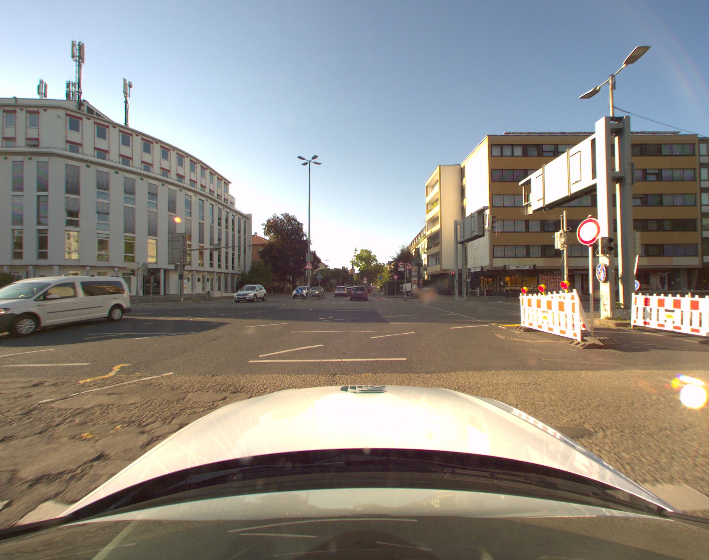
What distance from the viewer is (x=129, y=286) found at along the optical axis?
39.6 ft

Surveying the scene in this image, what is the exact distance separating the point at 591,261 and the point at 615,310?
27.6 m

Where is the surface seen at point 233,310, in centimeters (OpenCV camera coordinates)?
(-703, 174, 1638)

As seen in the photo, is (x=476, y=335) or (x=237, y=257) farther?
(x=237, y=257)

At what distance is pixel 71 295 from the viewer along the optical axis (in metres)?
9.45

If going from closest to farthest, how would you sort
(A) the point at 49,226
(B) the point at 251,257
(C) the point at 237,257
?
(A) the point at 49,226
(C) the point at 237,257
(B) the point at 251,257

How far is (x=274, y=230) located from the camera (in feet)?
198

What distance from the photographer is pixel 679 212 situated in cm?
3043

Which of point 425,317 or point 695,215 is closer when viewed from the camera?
point 425,317

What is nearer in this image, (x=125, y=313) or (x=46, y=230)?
(x=125, y=313)

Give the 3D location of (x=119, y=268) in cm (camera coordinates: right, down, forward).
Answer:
(-2923, -140, 3510)

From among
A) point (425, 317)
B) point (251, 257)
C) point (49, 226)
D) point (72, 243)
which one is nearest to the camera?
point (425, 317)

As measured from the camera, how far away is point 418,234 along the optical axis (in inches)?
2359

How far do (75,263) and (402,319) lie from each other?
38864 millimetres

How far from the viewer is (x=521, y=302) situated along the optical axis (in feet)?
28.5

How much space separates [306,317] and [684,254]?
43.4 m

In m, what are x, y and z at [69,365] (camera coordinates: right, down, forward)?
(-5.14, 1.53, 5.11)

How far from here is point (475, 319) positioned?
10.3 meters

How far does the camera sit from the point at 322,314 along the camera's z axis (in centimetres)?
1317

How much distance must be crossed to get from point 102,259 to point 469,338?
41807mm

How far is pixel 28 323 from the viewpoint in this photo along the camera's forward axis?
8.44 meters

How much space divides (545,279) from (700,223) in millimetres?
18179

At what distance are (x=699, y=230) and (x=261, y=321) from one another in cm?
4725
